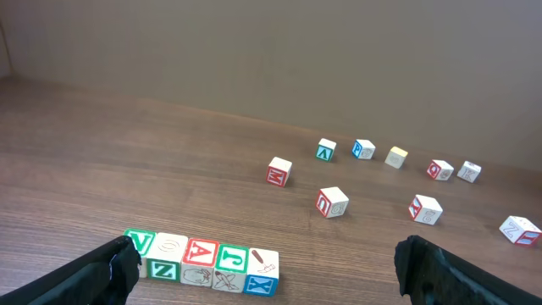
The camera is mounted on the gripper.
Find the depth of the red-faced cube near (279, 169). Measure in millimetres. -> 407 millimetres
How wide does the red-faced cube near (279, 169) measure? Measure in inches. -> 1.2 inches
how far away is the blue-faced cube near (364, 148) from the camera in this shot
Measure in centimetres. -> 53.5 centimetres
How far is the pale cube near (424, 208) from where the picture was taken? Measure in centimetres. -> 39.2 centimetres
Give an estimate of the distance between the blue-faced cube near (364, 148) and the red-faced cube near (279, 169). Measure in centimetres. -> 21.5 centimetres
